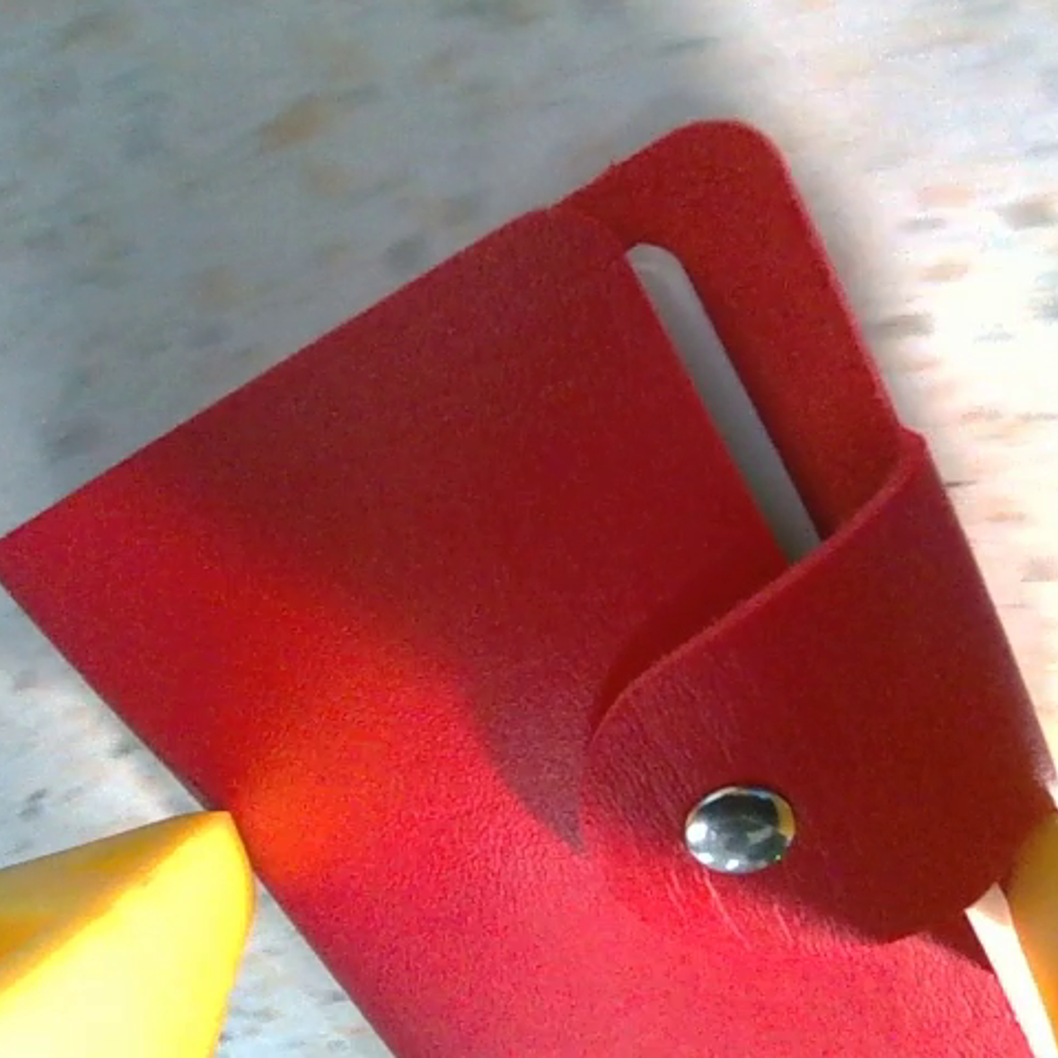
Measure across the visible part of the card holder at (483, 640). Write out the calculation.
Physical size ≈ 7.8 cm
Edge pixels: (297, 923), (957, 527)
Size in pixels = √((957 − 297)² + (923 − 527)²) = 770 px
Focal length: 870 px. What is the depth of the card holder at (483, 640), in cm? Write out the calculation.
Distance from the camera = focal length × physical size ÷ size in pixels = 870 × 7.8 ÷ 770 = 8.8 cm
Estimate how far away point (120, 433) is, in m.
0.088
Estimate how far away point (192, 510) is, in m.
0.079
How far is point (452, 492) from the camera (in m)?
0.077
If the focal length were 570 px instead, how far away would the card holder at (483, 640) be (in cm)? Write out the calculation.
Distance from the camera = focal length × physical size ÷ size in pixels = 570 × 7.8 ÷ 770 = 5.8 cm
